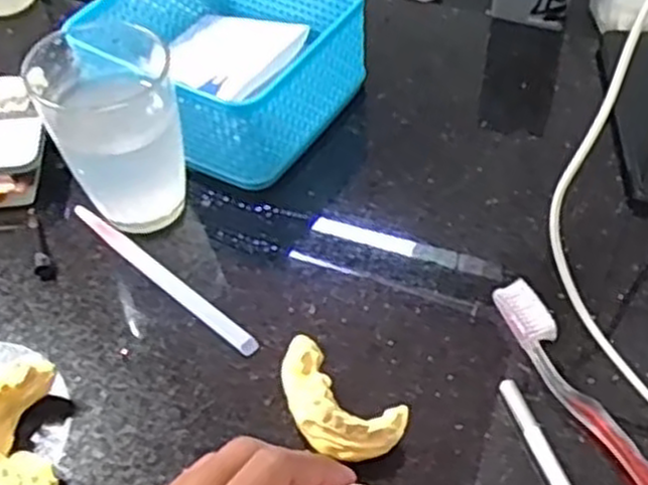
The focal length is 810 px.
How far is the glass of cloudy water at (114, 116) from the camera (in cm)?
42.3
